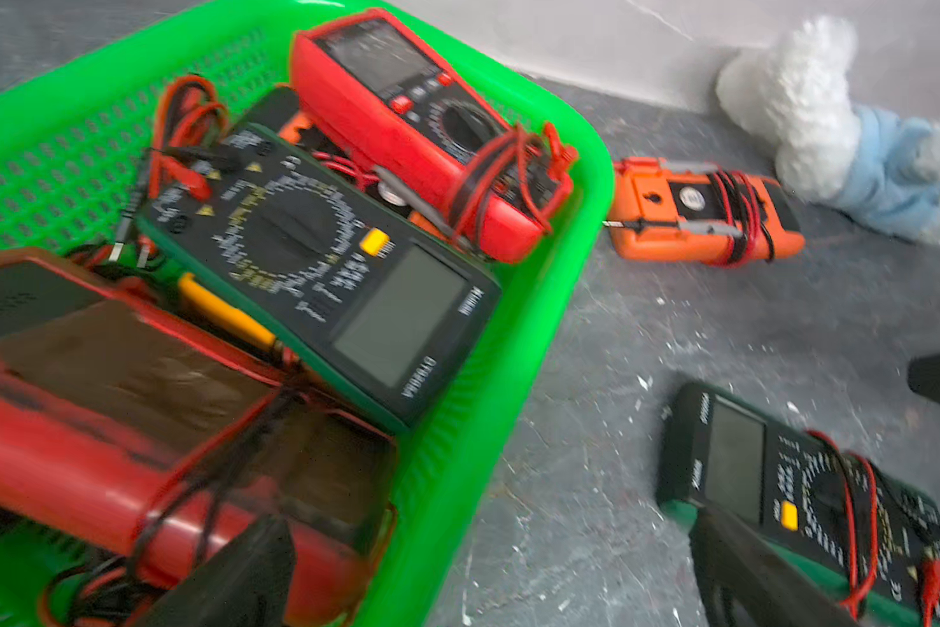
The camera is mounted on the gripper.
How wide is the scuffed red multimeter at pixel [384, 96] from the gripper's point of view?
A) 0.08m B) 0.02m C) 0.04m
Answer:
A) 0.08m
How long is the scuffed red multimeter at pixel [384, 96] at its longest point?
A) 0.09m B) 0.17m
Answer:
B) 0.17m
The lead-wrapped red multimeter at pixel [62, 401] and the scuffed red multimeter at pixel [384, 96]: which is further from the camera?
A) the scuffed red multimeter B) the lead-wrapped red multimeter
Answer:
A) the scuffed red multimeter
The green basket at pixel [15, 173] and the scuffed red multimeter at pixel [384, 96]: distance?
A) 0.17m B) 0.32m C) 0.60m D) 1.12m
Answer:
A) 0.17m
